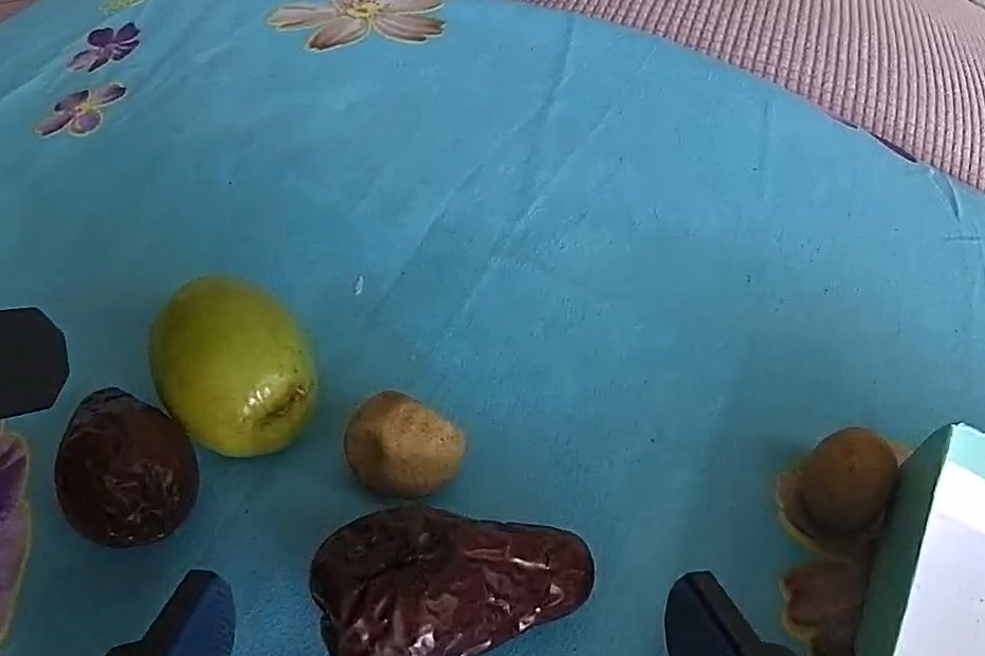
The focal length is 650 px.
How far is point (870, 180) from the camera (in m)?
0.21
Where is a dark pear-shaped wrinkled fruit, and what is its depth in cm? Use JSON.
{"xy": [415, 588], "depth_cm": 10.9}
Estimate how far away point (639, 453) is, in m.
0.15
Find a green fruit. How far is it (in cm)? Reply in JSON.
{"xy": [226, 354], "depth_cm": 13.6}
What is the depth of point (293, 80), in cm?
23.8
